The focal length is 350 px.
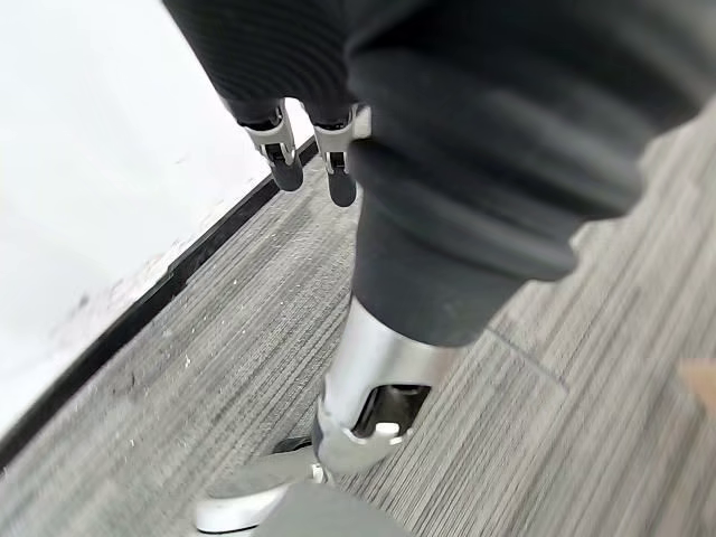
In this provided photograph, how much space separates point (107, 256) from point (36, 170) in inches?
5.96

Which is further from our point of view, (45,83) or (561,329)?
(561,329)

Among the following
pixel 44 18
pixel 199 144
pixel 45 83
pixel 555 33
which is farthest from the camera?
pixel 199 144

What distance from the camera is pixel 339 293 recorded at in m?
0.62

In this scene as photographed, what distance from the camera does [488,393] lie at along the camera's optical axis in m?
0.60

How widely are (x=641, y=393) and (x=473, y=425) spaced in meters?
0.32

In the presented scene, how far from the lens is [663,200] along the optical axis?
2.453 feet

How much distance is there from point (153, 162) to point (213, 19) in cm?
41.5

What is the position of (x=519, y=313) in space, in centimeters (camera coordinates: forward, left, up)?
(64.7, -28.3, -4.9)

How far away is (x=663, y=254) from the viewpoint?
2.338ft

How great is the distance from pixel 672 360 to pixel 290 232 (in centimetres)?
74.8

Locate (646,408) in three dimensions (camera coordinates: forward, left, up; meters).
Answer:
(0.626, -0.499, -0.217)

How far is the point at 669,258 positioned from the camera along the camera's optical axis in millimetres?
712

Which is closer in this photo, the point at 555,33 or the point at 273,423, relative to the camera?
the point at 555,33

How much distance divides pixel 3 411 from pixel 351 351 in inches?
23.66

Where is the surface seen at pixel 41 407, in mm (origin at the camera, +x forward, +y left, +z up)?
(501, 467, -174)

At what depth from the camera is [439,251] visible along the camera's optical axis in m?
0.07

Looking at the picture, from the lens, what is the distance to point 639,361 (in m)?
0.65

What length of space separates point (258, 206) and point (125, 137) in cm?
28.5

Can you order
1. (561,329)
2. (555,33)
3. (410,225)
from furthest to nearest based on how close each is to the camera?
1. (561,329)
2. (410,225)
3. (555,33)

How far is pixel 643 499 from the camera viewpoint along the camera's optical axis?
1.914 ft

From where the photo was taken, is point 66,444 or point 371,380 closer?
point 371,380

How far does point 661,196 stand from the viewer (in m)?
0.75
